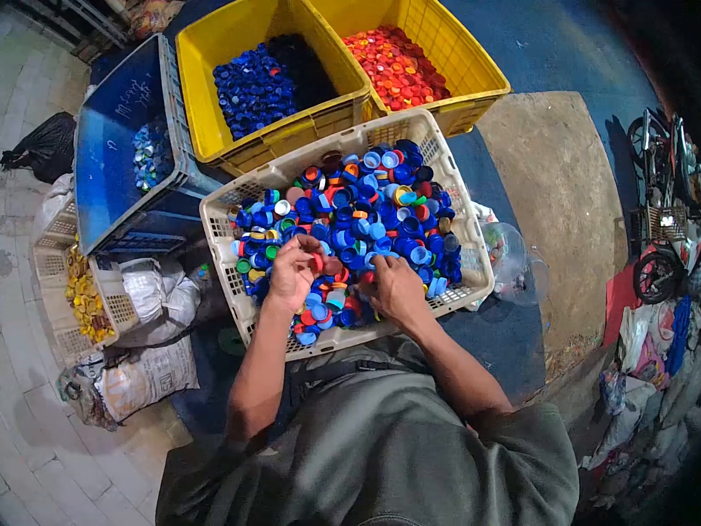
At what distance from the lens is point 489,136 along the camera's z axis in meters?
1.316

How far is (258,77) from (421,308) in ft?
2.802

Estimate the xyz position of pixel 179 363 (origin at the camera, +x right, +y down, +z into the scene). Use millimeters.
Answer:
(-910, 548, 1165)

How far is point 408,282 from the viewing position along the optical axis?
1.329 ft

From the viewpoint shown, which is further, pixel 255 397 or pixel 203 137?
pixel 203 137

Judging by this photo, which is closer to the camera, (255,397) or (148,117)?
(255,397)

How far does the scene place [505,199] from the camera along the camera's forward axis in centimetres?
131.7

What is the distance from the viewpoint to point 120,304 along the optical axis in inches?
22.48

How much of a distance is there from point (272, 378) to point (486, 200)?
135.9 centimetres

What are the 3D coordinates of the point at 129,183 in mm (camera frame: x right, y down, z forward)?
(-761, -283, 668)

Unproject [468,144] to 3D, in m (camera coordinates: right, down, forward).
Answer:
(0.669, -0.651, 1.283)

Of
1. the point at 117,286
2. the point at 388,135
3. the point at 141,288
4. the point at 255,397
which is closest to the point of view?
the point at 255,397

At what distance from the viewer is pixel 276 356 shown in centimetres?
38.2

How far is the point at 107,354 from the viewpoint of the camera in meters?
0.810

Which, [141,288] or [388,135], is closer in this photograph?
[388,135]

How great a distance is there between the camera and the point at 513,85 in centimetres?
128.4

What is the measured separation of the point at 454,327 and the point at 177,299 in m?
1.345

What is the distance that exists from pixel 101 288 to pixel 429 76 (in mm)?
1310

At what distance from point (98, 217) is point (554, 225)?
7.104 ft

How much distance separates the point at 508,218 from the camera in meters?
1.302

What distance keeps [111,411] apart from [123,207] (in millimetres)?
938

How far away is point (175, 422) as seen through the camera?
1.226m

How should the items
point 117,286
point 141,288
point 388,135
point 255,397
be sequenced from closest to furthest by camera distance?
point 255,397 → point 388,135 → point 117,286 → point 141,288
